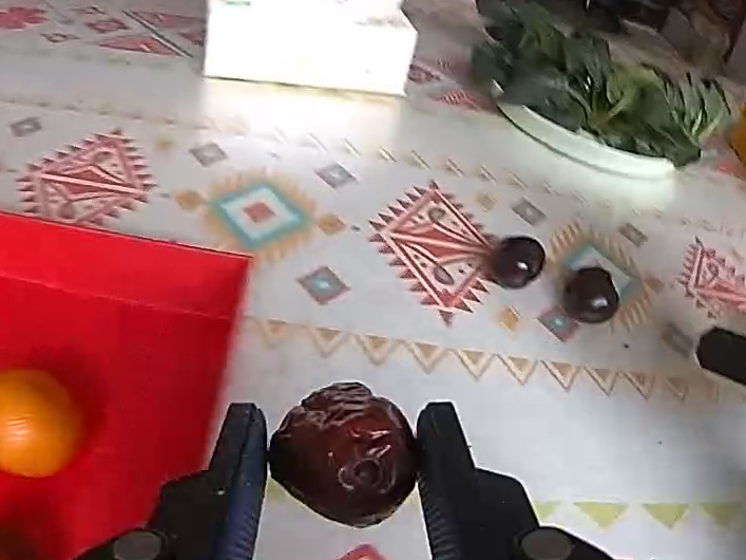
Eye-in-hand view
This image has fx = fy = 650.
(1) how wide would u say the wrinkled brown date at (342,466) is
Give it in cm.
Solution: 2.7
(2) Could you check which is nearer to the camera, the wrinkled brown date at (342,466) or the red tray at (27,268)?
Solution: wrinkled brown date
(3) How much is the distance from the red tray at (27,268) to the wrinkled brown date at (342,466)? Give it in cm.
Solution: 19.6
